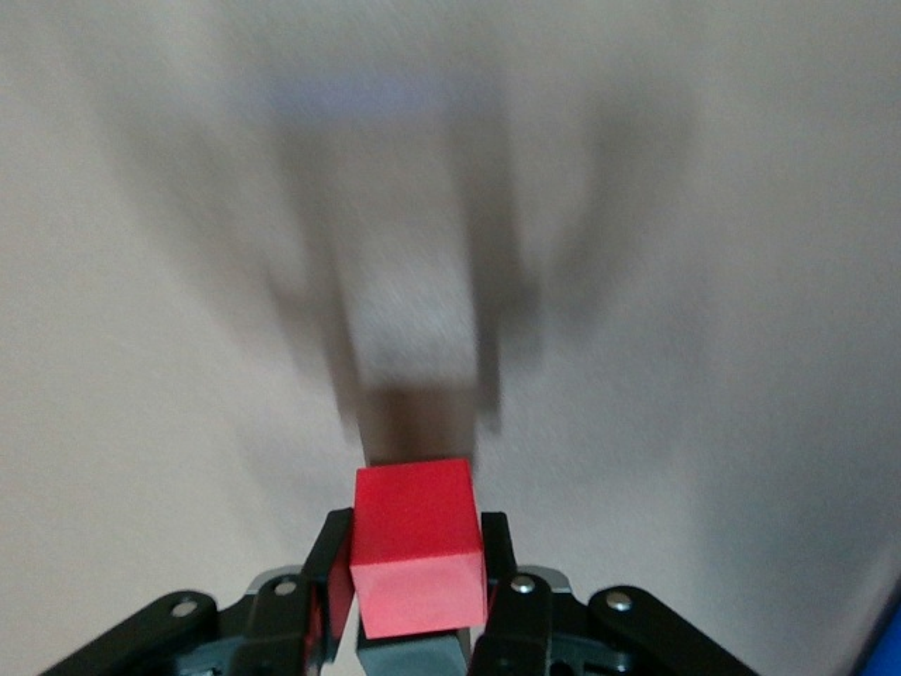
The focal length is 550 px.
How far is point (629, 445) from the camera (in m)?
0.196
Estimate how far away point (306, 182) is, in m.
0.145
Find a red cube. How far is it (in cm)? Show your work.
Pixel: (414, 548)
Opposite edges: (407, 464), (424, 634)
Span in the image = √((424 − 407)² + (634 − 464)²) = 171 px
Real span ≈ 4.7 cm
Depth = focal length × real span ÷ span in the image = 550 × 4.7 ÷ 171 = 15.1 cm
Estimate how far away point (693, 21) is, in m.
0.129
